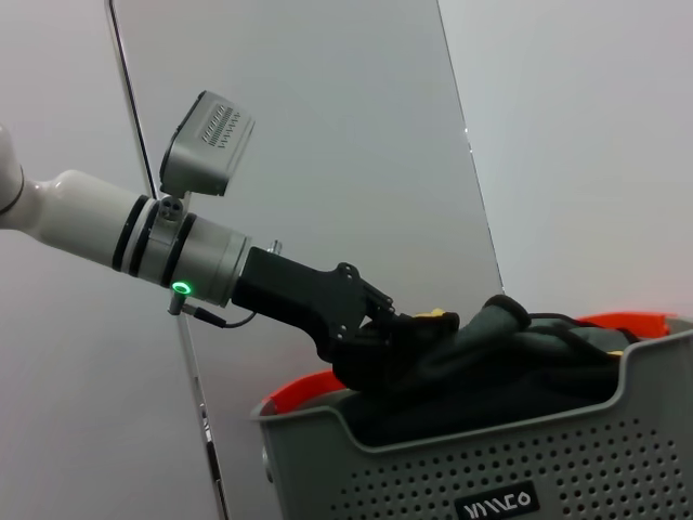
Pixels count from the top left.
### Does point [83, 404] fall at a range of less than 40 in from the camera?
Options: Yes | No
Yes

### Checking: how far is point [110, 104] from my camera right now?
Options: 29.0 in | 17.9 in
29.0 in

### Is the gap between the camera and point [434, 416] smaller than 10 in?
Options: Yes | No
No

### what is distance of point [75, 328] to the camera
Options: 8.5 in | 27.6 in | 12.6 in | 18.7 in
27.6 in

